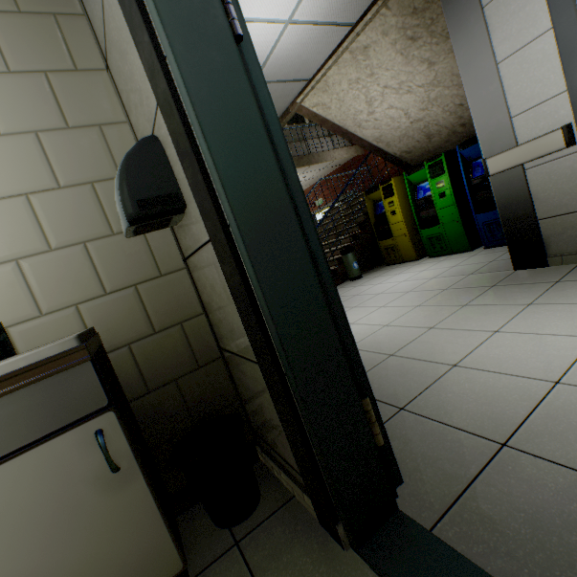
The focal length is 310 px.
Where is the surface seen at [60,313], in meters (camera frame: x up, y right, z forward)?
(-0.11, -0.98, 1.29)

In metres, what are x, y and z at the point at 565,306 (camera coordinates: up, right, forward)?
(-0.12, 1.89, 2.14)

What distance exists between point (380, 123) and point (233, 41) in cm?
517

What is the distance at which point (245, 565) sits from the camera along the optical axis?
109 cm

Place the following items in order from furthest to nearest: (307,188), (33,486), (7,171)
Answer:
(307,188) → (7,171) → (33,486)

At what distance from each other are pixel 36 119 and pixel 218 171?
108 cm

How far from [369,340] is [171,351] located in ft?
6.03

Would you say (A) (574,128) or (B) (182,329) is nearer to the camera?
(B) (182,329)

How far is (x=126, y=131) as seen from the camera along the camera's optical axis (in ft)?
4.81

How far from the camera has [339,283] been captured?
247 inches

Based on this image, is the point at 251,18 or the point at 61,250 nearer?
the point at 61,250

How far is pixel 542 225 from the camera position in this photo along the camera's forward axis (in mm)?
2966

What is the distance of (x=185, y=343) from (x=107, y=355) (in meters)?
0.34

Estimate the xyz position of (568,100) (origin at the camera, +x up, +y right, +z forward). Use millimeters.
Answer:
(1514, 2260, 2530)

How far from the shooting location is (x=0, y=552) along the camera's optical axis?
820 mm

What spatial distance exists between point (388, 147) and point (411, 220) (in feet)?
4.79

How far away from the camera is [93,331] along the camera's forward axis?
125 centimetres

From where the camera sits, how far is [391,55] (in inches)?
160

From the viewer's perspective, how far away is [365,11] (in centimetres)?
361

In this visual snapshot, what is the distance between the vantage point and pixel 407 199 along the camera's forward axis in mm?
5776

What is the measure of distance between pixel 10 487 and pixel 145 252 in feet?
3.19

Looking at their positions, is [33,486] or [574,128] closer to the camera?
[33,486]

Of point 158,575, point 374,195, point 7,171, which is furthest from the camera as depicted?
point 374,195
